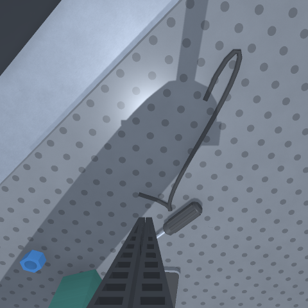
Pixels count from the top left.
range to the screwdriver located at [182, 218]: 27 cm
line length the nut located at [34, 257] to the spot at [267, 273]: 34 cm
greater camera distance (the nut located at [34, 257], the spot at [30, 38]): the spot at [30, 38]
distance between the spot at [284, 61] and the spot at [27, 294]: 48 cm
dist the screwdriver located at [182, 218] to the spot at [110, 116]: 15 cm
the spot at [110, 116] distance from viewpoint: 24 cm
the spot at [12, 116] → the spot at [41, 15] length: 39 cm
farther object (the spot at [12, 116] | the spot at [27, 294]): the spot at [12, 116]
